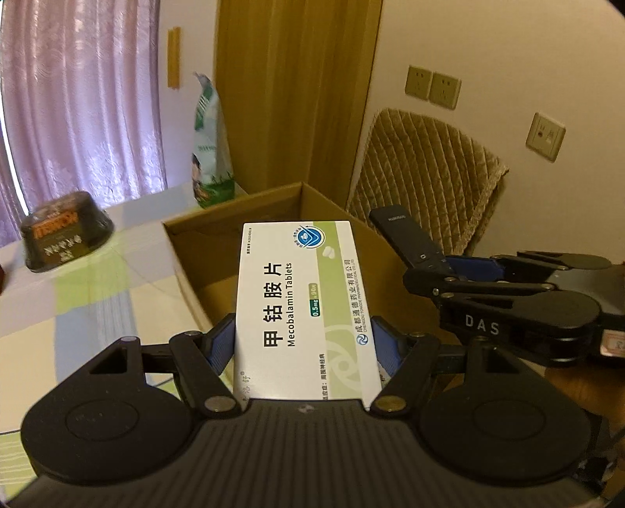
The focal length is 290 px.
What distance separates the point at (268, 359) from the camera in cm?
Answer:
The point at (268, 359) appears at a camera distance of 13 cm.
Need to know if the cardboard box @ (203, 249) is further from the camera than the point at (404, 277).
Answer:
yes
What is the Euclidean distance between the point at (268, 359) and the cardboard box @ (203, 249) in cm?
Answer:
The point at (268, 359) and the cardboard box @ (203, 249) sit about 28 cm from each other.
Between the point at (236, 96) and the point at (209, 279), what's closest to the camera?
Answer:
Checking the point at (236, 96) against the point at (209, 279), the one with less depth is the point at (209, 279).
